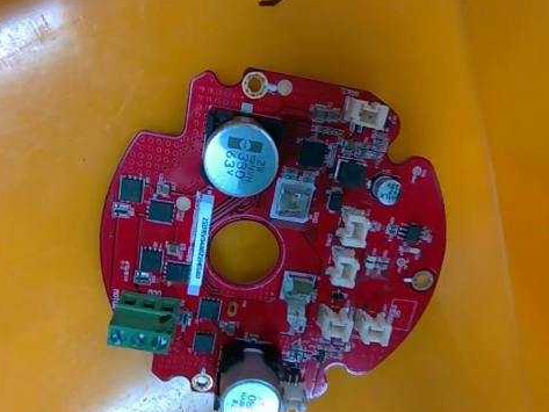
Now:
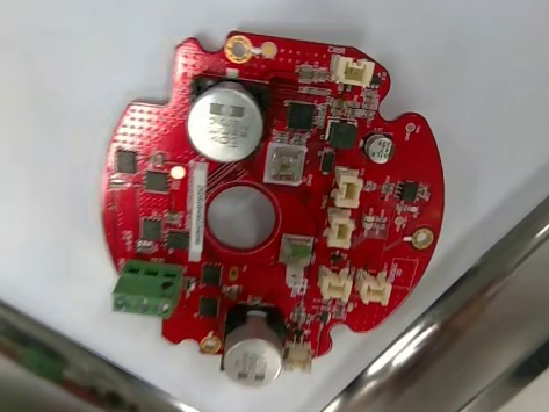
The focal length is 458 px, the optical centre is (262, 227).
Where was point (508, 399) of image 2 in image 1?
out of view
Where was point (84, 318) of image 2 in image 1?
out of view
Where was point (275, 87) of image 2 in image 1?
moved
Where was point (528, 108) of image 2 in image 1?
out of view
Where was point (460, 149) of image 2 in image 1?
out of view
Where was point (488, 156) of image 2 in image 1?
out of view
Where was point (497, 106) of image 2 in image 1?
out of view
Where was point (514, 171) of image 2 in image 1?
out of view
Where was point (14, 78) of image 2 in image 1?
out of view
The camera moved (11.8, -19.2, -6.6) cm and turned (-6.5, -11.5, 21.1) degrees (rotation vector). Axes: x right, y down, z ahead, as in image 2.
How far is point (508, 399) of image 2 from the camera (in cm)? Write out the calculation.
Match in image 1: out of view, so can't triangulate
Depth by eye ≈ 13.6 cm
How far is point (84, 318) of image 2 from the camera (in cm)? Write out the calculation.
Match in image 1: out of view, so can't triangulate
Depth by eye ≈ 13.4 cm
